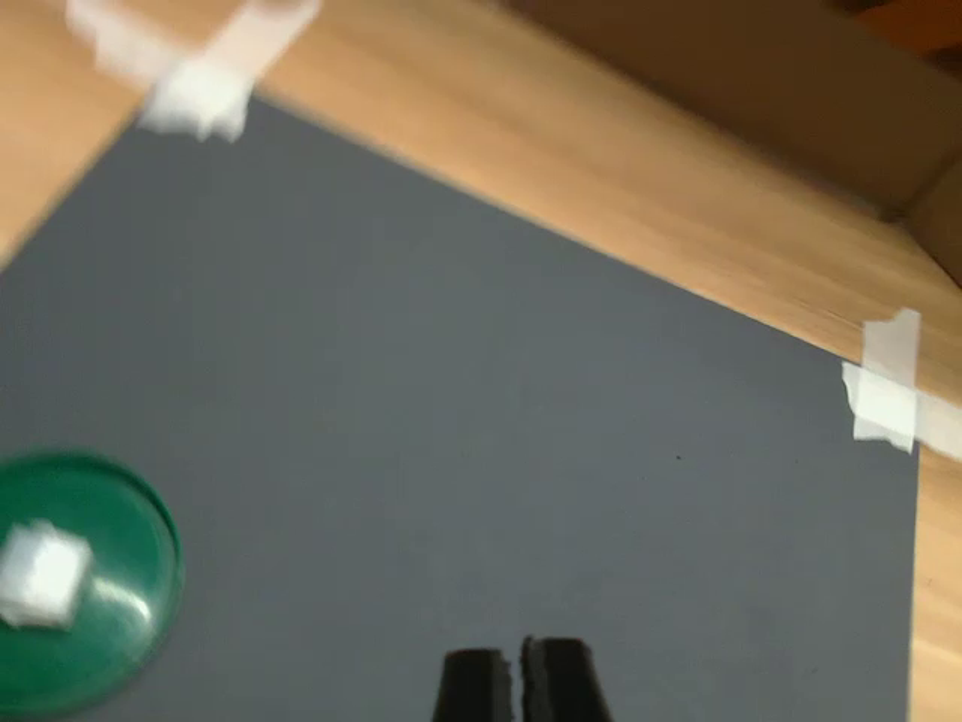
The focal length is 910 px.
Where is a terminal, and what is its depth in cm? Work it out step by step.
Position in the image: (44, 576)
Endpoints: (45, 522), (45, 626)
Size in pixels = 626 − 522 = 104 px
Physical size ≈ 3.6 cm
Depth = focal length × physical size / size in pixels = 910 × 3.6 / 104 = 31.5 cm
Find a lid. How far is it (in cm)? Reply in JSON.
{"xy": [121, 632], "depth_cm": 30.0}
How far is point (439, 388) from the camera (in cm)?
38.4
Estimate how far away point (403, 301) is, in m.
0.402
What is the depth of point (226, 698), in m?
0.301
